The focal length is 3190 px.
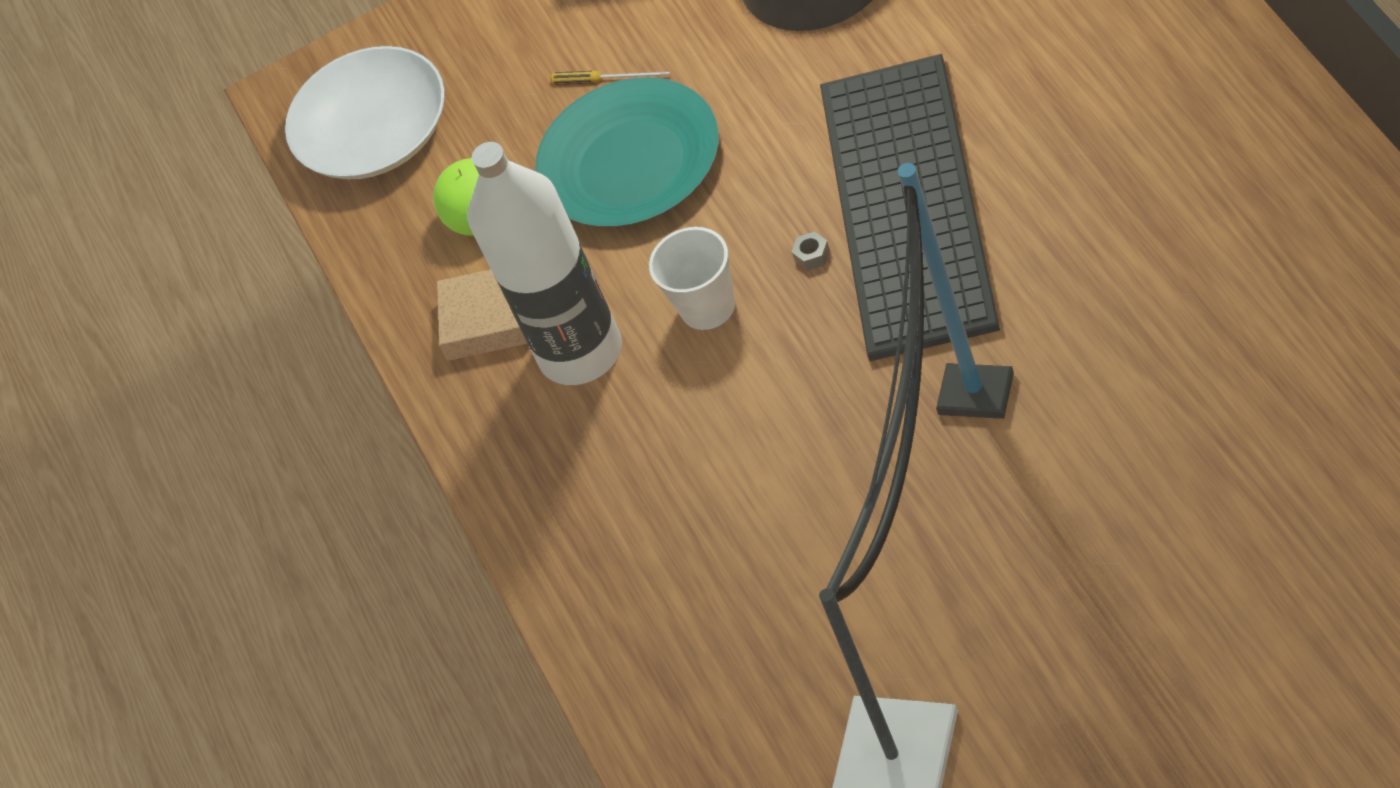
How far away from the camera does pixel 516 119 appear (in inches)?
133.42

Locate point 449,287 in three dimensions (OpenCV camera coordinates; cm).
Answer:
(-25.4, -10.8, 323.9)

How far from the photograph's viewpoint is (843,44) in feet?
10.941

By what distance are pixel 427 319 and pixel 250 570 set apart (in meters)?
0.800

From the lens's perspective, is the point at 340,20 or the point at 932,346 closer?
the point at 932,346

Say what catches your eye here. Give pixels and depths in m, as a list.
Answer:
- screwdriver (592, 76): 3.382 m
- plate (628, 150): 3.319 m

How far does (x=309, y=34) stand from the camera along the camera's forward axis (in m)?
4.465

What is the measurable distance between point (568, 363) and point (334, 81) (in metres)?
0.517

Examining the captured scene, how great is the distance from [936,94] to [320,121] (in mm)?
680

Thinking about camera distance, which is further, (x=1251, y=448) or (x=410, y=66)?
(x=410, y=66)

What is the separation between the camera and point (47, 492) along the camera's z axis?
161.53 inches

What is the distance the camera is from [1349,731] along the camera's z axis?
2738mm

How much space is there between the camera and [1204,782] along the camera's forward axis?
2.744 meters

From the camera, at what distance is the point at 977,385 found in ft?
9.886

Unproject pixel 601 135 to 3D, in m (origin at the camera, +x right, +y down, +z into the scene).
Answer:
(-0.103, -0.271, 3.340)

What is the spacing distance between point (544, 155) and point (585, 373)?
288 mm

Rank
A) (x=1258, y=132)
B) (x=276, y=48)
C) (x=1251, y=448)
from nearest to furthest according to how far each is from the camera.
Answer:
(x=1251, y=448) < (x=1258, y=132) < (x=276, y=48)

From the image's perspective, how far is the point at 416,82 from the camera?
3.433 meters
